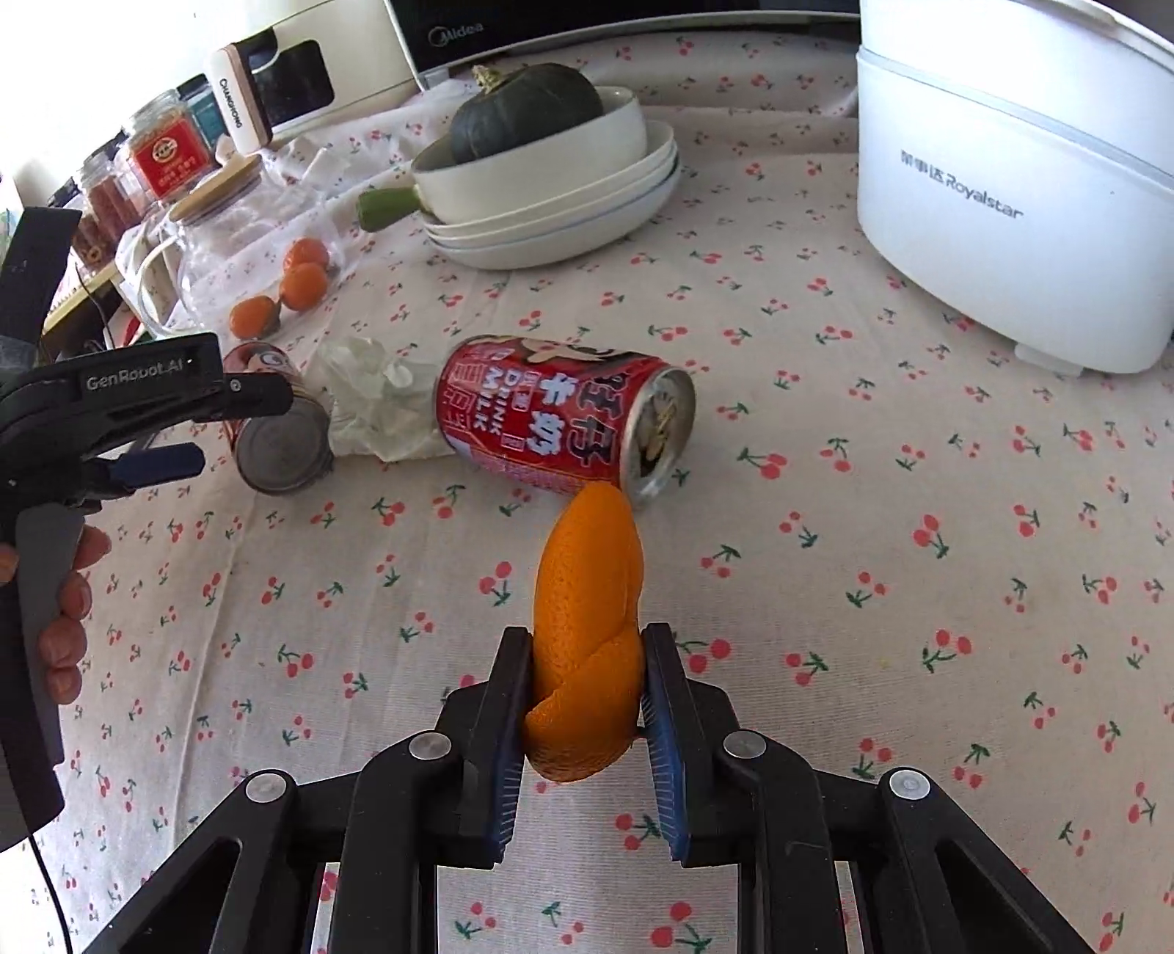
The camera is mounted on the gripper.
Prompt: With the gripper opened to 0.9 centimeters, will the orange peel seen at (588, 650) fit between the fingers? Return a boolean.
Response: False

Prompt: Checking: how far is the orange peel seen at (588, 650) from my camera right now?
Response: 10.1 centimeters.

